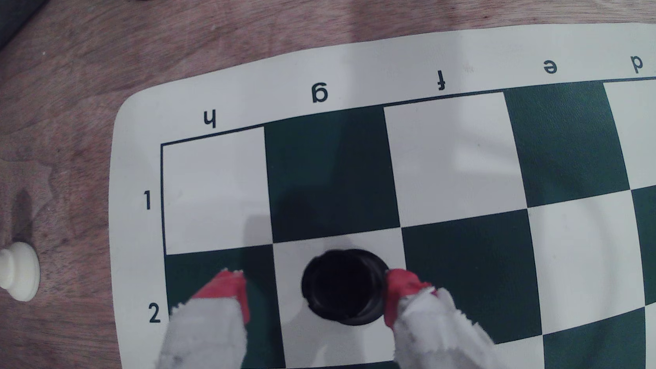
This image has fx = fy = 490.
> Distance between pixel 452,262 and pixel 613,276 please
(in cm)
5.1
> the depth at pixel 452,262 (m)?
0.128
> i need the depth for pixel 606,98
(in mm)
129
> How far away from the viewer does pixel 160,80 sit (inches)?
6.3
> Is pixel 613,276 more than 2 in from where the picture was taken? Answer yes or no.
Yes.
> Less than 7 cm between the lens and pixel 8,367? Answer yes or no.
No.
